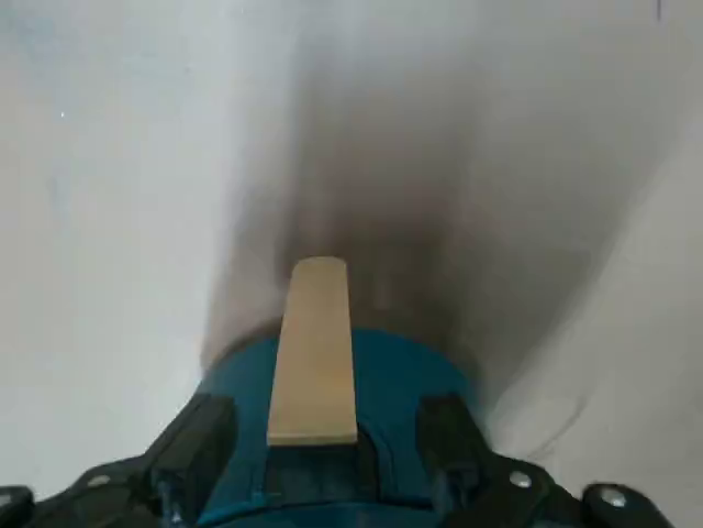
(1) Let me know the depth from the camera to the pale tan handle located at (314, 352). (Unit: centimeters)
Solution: 19.3 cm
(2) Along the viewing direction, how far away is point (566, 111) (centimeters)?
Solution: 23.3 cm
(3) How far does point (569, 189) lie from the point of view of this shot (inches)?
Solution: 10.1 in
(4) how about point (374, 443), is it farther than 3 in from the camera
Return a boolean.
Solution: True
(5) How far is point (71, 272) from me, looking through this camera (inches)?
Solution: 10.7 in
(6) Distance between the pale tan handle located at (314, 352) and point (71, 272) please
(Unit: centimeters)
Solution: 18.6 cm
